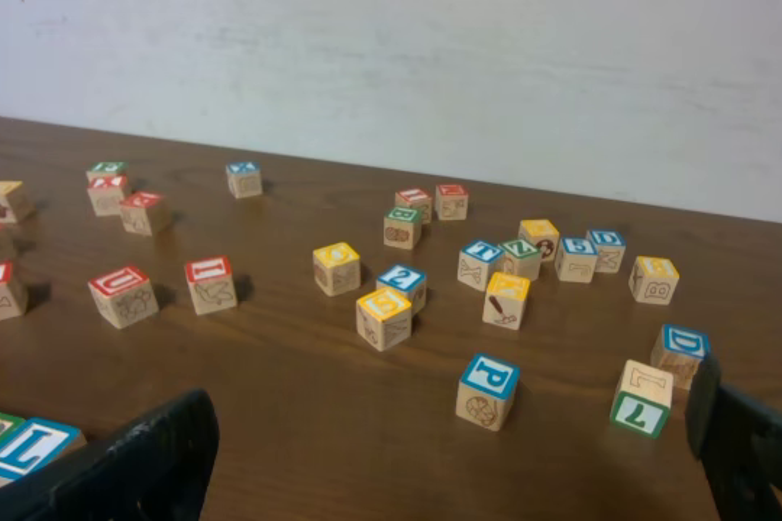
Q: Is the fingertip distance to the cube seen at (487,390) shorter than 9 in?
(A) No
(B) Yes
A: (B)
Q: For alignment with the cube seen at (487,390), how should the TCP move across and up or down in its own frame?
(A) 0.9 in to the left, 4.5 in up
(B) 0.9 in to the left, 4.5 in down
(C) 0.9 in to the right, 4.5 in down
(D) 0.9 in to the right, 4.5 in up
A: (C)
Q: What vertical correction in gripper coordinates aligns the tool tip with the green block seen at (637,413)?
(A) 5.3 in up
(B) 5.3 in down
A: (B)
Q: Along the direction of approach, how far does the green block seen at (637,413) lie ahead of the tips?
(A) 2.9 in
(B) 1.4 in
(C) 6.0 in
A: (C)
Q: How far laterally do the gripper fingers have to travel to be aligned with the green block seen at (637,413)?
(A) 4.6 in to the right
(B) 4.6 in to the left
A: (A)
